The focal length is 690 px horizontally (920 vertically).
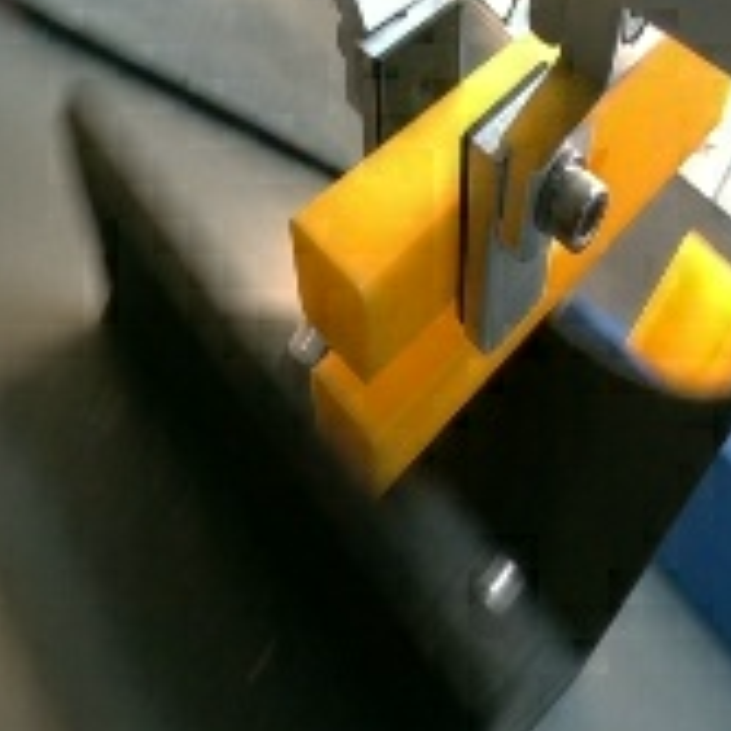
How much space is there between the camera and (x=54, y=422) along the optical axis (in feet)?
0.441

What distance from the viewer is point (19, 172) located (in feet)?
0.654

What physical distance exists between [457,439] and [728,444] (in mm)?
159

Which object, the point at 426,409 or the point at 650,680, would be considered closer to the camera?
the point at 426,409

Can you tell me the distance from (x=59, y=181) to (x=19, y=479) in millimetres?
111

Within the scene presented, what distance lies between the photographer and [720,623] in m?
0.273

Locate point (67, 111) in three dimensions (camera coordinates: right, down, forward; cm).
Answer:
(-5.8, -3.7, 14.0)

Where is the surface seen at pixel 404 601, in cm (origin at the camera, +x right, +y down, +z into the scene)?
(0.7, 2.9, 11.0)

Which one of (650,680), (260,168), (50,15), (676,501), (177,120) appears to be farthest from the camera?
(260,168)

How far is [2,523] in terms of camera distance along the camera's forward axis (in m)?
0.110

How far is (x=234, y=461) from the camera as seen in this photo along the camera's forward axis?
0.138 m

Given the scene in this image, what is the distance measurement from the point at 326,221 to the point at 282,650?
5.9 centimetres

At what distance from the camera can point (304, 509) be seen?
124 millimetres

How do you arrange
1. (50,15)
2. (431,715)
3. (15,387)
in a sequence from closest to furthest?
1. (431,715)
2. (15,387)
3. (50,15)

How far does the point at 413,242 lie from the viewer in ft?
0.400

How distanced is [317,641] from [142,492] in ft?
0.131

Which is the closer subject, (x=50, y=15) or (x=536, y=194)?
(x=536, y=194)

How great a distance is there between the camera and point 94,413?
0.468 ft

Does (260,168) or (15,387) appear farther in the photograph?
(260,168)

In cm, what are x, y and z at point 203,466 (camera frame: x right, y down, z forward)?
(-3.4, 1.6, 14.9)

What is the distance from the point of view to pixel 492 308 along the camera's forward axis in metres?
0.133

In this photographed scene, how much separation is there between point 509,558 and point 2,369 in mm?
128

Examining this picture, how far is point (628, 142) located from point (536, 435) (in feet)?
0.202
